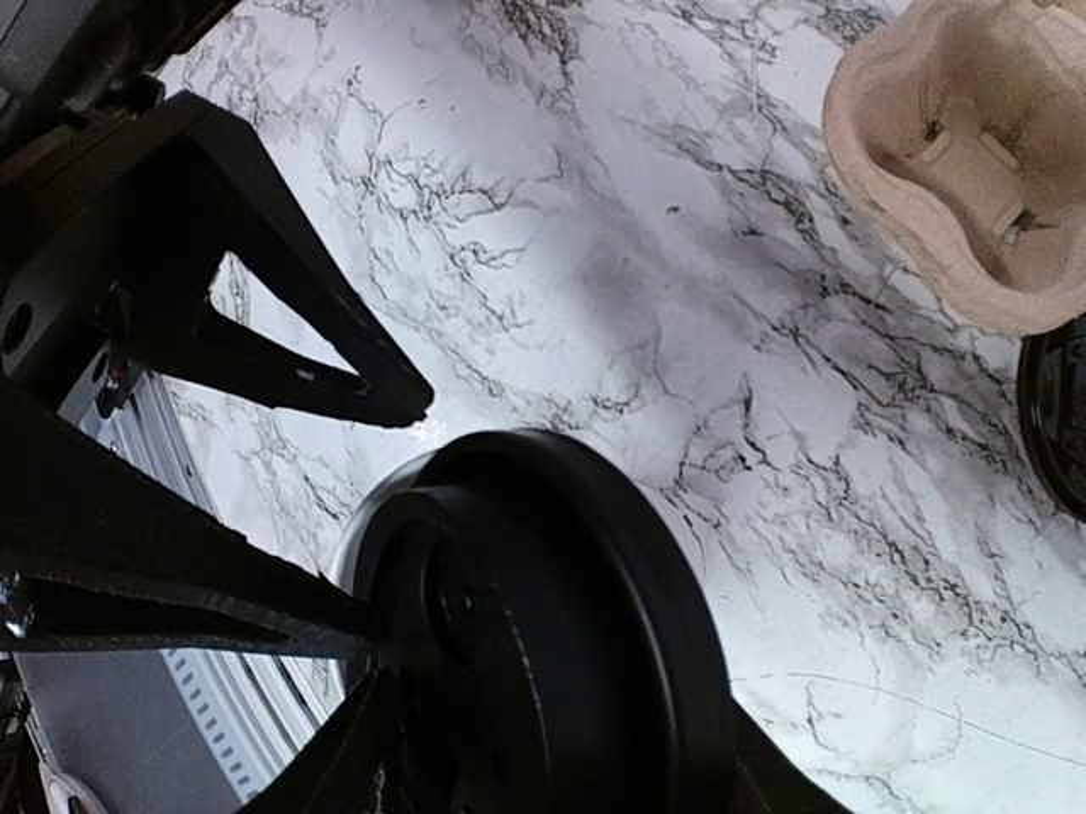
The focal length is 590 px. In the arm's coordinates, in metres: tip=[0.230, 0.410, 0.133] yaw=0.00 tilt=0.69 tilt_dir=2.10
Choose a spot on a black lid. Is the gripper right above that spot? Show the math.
Black lid: at (543, 628)
Where the gripper would land: (535, 698)
Offset right in the image ~ 0.011 m
Offset up in the image ~ 0.020 m
Image right, in the arm's axes = (cos(yaw), sin(yaw)) = (cos(0.00), sin(0.00)) = (1.000, 0.000)
Image up, in the arm's axes = (-sin(yaw), cos(yaw)) = (0.000, 1.000)
Move = offset right * image right + offset up * image up = 0.011 * (1.000, 0.000) + 0.020 * (0.000, 1.000) = (0.011, 0.020) m
Goal = tip + move = (0.230, 0.410) + (0.011, 0.020) = (0.241, 0.430) m
Distance to move = sqrt(0.011**2 + 0.020**2) = 0.023 m
Lined up (within 0.02 m)? 0.023 >= 0.02, so no
